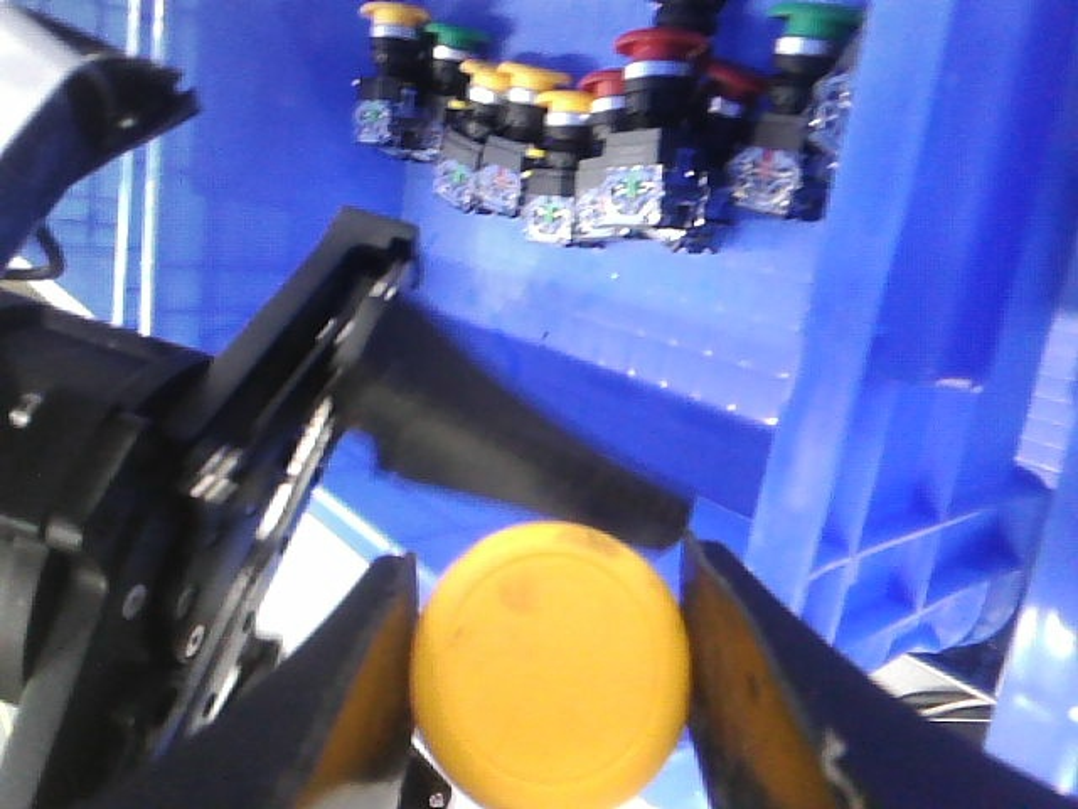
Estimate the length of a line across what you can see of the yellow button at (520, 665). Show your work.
Actual size ≈ 2.8 cm
Opposite edges: (411, 665), (689, 665)
Apparent size = 689 - 411 = 278 px
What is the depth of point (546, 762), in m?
0.092
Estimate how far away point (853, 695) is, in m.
0.073
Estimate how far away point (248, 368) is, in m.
0.151
